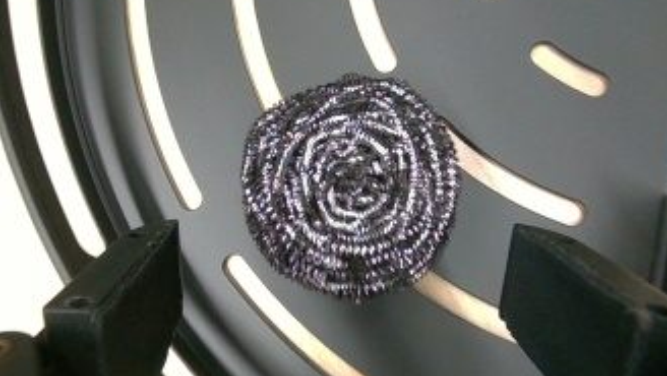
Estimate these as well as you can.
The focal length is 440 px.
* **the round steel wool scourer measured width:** 6 centimeters
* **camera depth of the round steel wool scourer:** 11 centimeters
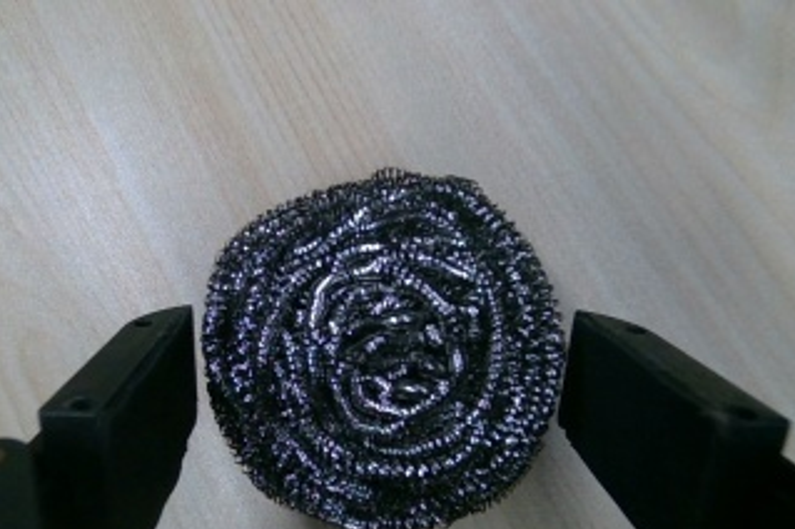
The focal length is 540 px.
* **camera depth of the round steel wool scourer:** 8 centimeters
